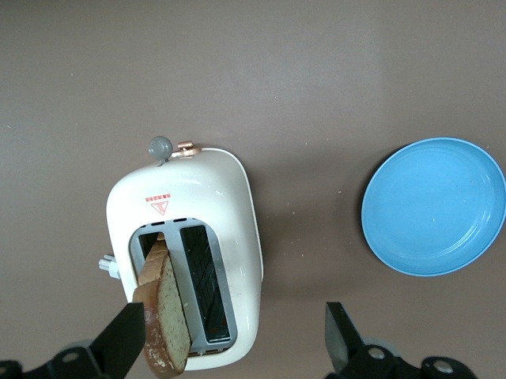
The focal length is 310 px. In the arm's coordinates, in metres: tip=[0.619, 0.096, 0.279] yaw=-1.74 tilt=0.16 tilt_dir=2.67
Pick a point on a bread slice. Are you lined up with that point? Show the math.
Bread slice: pixel (168, 345)
Going straight down, the gripper lands at: (257, 188)
Gap right in the picture ≈ -0.069 m
Gap up in the picture ≈ -0.084 m
Picture right, in the arm's axes = (cos(yaw), sin(yaw)) = (cos(-1.74), sin(-1.74)) = (-0.168, -0.986)
Picture up, in the arm's axes = (-sin(yaw), cos(yaw)) = (0.986, -0.168)
Move = gap right × picture right + gap up × picture up = -0.069 × (-0.168, -0.986) + (-0.084) × (0.986, -0.168) = (-0.071, 0.082) m
New position = tip + move = (0.619, 0.096) + (-0.071, 0.082) = (0.548, 0.178) m
Length of the move = √((-0.071)² + 0.082²) = 0.108 m
Lined up (within 0.02 m)? 0.108 ≥ 0.02, so no
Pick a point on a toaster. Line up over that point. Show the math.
Toaster: pixel (190, 197)
Going straight down, the gripper lands at: (257, 188)
Gap right in the picture ≈ -0.054 m
Gap up in the picture ≈ 0.030 m (measured in the arm's xy plane; from this camera angle, the point appears below the landing spot)
Picture right, in the arm's axes = (cos(yaw), sin(yaw)) = (cos(-1.74), sin(-1.74)) = (-0.168, -0.986)
Picture up, in the arm's axes = (-sin(yaw), cos(yaw)) = (0.986, -0.168)
Move = gap right × picture right + gap up × picture up = -0.054 × (-0.168, -0.986) + 0.030 × (0.986, -0.168) = (0.039, 0.048) m
New position = tip + move = (0.619, 0.096) + (0.039, 0.048) = (0.658, 0.144) m
Length of the move = √(0.039² + 0.048²) = 0.062 m
Lined up already (within 0.02 m)? 0.062 ≥ 0.02, so no
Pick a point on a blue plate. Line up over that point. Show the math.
Blue plate: pixel (435, 203)
Going straight down, the gripper lands at: (257, 188)
Gap right in the picture ≈ 0.253 m
Gap up in the picture ≈ -0.025 m
Picture right, in the arm's axes = (cos(yaw), sin(yaw)) = (cos(-1.74), sin(-1.74)) = (-0.168, -0.986)
Picture up, in the arm's axes = (-sin(yaw), cos(yaw)) = (0.986, -0.168)
Move = gap right × picture right + gap up × picture up = 0.253 × (-0.168, -0.986) + (-0.025) × (0.986, -0.168) = (-0.067, -0.245) m
New position = tip + move = (0.619, 0.096) + (-0.067, -0.245) = (0.552, -0.149) m
Length of the move = √((-0.067)² + (-0.245)²) = 0.254 m
Lined up already (within 0.02 m)? 0.254 ≥ 0.02, so no
